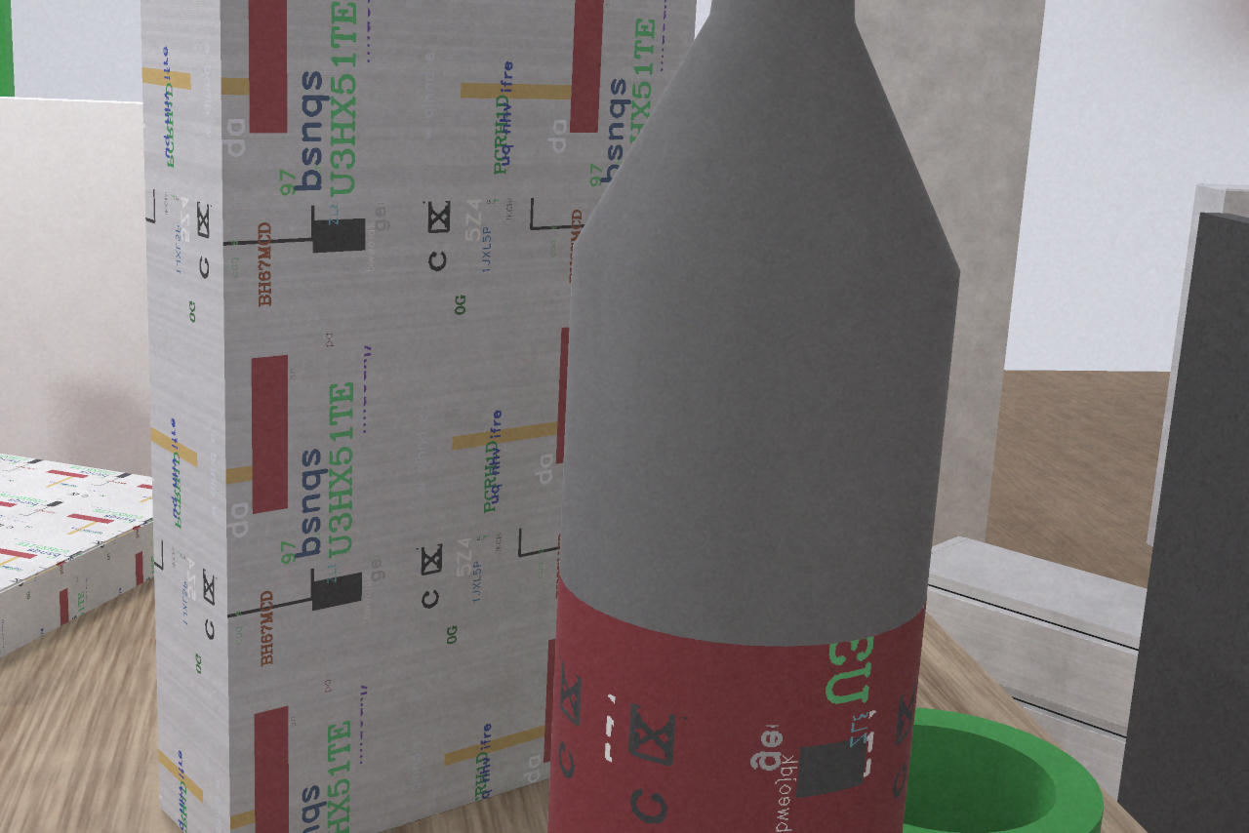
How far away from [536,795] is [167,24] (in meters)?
0.303

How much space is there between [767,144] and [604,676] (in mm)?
122

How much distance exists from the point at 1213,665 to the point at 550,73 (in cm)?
68.7

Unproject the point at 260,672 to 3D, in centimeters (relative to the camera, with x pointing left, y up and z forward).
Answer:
(11.8, -8.3, 50.6)

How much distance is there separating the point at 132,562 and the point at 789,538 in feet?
1.711

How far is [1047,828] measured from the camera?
1.579 ft

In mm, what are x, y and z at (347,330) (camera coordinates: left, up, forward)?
(89, 28, 498)

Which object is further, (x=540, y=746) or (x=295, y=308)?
(x=540, y=746)

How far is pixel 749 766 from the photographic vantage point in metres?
0.339

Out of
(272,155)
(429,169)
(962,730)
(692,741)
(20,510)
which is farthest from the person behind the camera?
(20,510)

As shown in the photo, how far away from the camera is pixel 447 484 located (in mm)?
536

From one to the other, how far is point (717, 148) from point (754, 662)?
10.9 cm

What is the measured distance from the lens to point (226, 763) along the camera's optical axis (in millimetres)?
508

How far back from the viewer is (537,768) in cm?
59.2

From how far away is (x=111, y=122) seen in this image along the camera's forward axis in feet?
3.771

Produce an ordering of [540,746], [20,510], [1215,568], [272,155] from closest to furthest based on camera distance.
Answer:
1. [272,155]
2. [540,746]
3. [20,510]
4. [1215,568]

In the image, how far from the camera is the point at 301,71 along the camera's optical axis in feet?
1.537

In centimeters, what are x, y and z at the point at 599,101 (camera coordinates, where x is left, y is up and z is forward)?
(0.9, 10.9, 54.1)

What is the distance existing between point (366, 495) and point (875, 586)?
0.745 ft

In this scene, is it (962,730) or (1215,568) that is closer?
(962,730)

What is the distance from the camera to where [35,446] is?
3.929 feet

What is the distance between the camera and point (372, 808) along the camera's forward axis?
1.794 ft

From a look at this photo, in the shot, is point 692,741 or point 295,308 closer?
point 692,741
